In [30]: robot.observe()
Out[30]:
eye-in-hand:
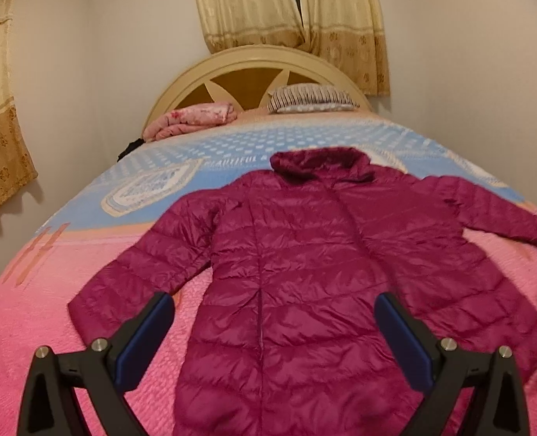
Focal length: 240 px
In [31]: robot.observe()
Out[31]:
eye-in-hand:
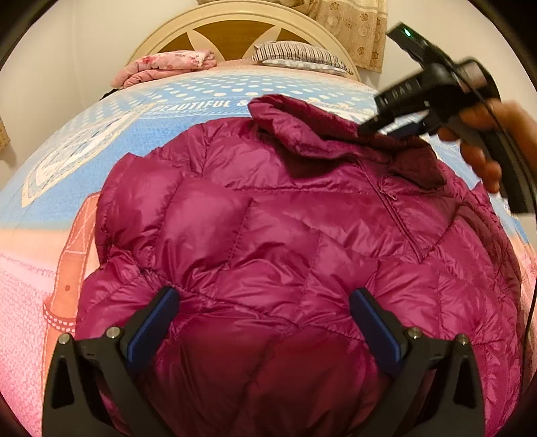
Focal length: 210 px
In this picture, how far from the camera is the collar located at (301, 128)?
0.16 m.
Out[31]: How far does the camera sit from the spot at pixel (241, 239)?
0.11 m.
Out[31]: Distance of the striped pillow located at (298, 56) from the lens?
0.88 m.
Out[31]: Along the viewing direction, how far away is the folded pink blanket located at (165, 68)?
0.70 m.
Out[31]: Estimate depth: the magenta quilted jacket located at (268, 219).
0.12 m.
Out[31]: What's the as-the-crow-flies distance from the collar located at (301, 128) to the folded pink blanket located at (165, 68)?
1.03 m.
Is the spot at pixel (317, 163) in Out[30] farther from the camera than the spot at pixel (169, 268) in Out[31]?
Yep.
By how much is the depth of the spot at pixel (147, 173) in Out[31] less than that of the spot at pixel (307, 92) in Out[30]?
1.33 m.
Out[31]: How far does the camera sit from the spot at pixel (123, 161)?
0.12 m.
